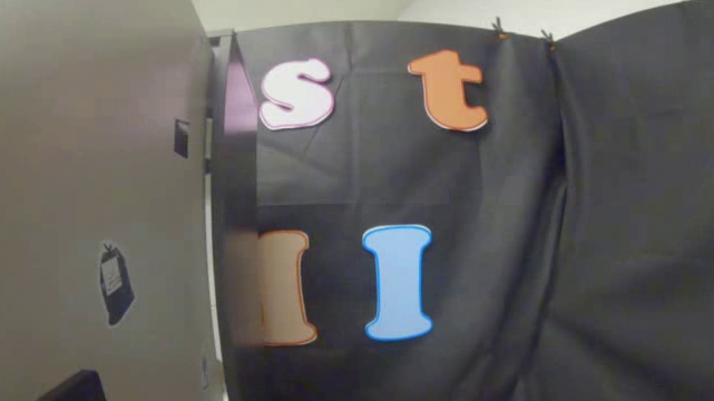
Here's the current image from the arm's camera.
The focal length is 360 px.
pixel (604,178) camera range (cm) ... 70.8
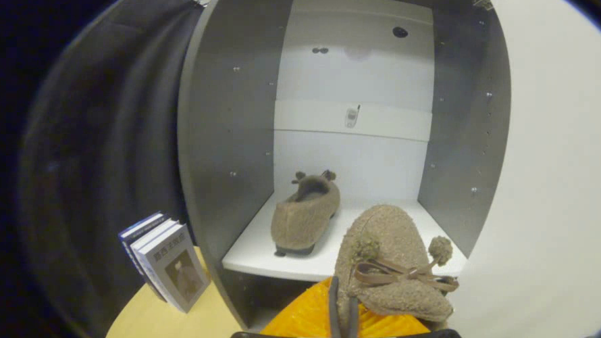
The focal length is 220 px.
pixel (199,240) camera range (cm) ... 22.4
